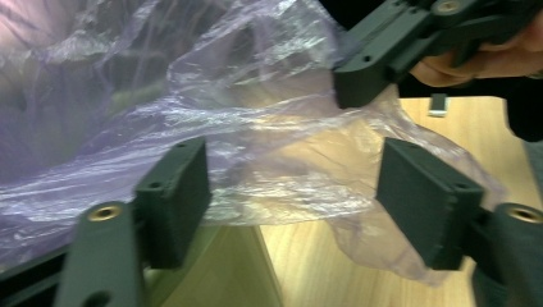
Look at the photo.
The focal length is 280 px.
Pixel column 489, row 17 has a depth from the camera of 11.6 cm.
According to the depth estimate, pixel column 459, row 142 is 35.6 cm from the camera.
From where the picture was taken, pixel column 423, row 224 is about 7.3 cm away.
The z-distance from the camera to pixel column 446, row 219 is 6.6 cm.
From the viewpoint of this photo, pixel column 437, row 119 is 39.6 cm away.
